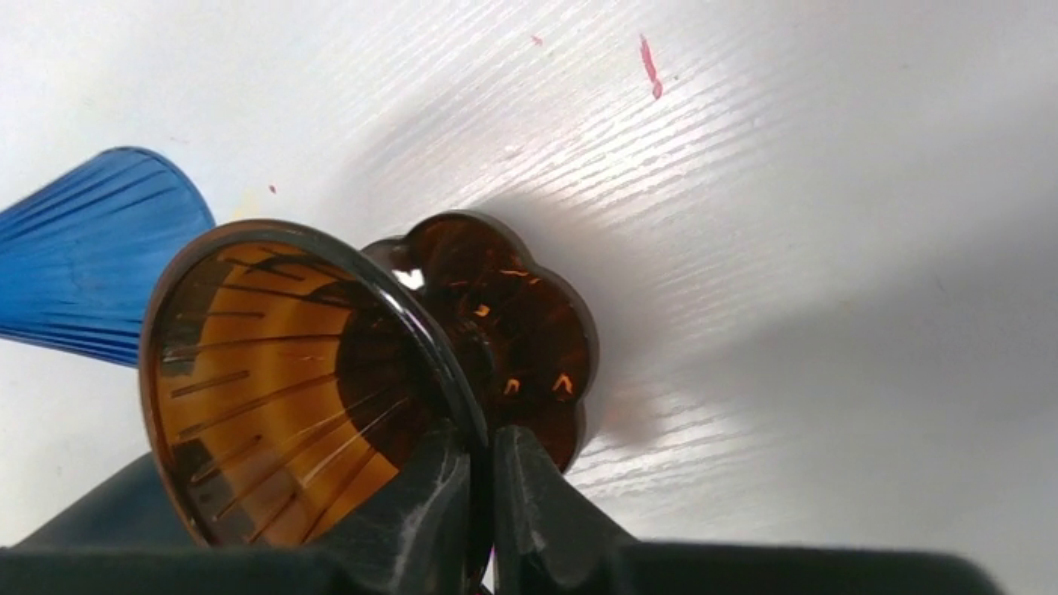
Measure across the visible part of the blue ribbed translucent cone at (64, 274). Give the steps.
Actual size: about 6.4 cm
Edges: (27, 197), (105, 359)
Size in pixels = sqrt((105 - 27)^2 + (359 - 197)^2) = 180 px
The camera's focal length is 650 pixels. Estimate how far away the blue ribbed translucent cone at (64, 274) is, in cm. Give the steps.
Distance from the camera = focal length * actual size / size in pixels = 650 * 6.4 / 180 = 23.1 cm
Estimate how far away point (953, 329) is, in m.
0.165
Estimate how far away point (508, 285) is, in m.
0.186
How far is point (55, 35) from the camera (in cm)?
26.4
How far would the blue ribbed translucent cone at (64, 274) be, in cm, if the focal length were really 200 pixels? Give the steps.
Distance from the camera = focal length * actual size / size in pixels = 200 * 6.4 / 180 = 7.1 cm
